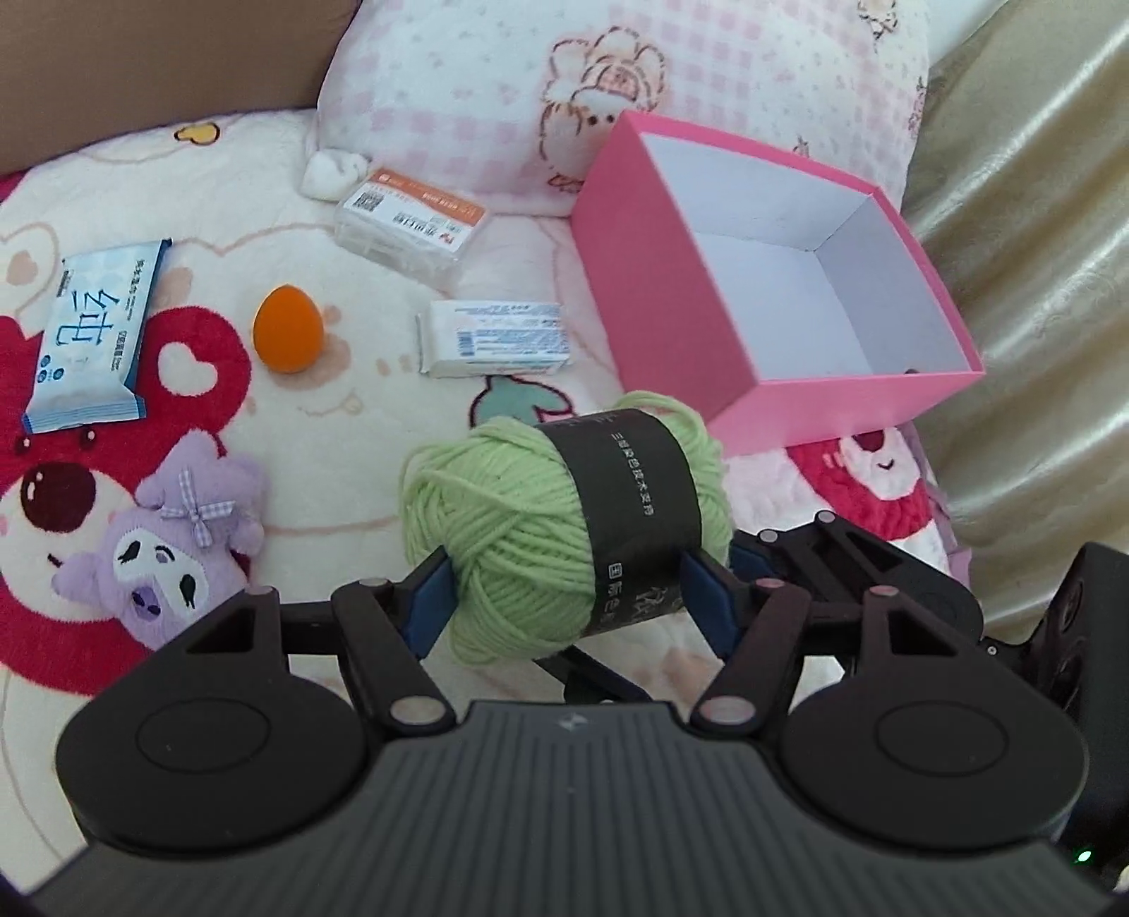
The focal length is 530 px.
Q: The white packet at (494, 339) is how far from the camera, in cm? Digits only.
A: 28.9
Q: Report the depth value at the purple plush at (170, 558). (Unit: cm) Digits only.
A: 16.7
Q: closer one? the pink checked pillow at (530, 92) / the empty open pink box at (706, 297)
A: empty open pink box
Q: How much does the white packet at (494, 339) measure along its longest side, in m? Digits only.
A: 0.085
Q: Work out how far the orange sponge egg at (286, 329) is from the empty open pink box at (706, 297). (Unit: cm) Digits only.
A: 20.8
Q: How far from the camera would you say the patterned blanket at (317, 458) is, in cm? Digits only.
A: 24.5
